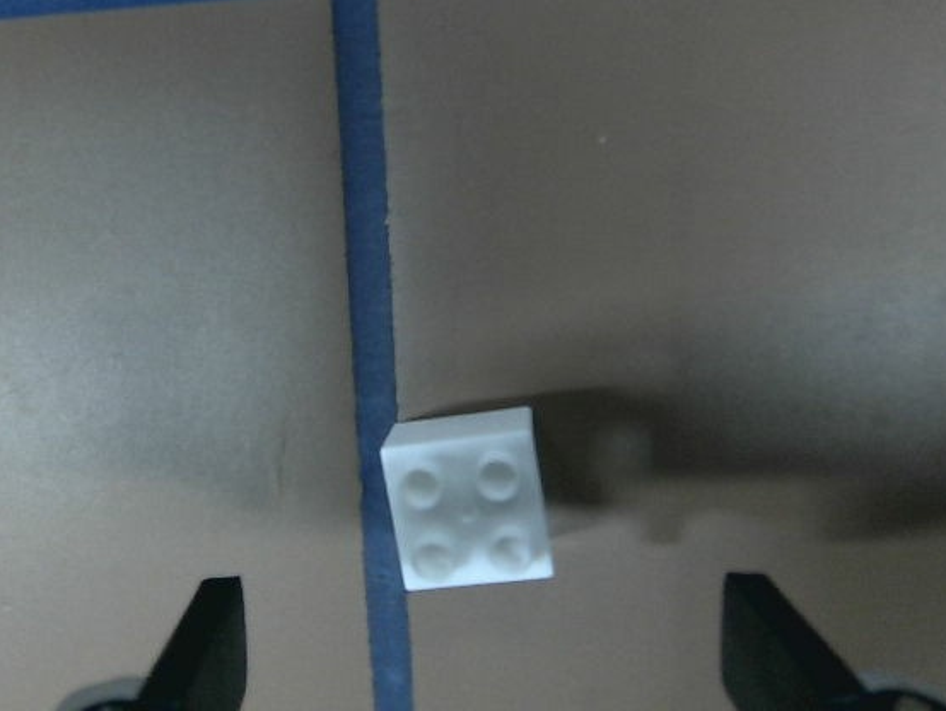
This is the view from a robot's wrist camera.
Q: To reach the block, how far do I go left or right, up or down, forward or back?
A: Left 0.5cm / up 2.1cm / forward 0.8cm.
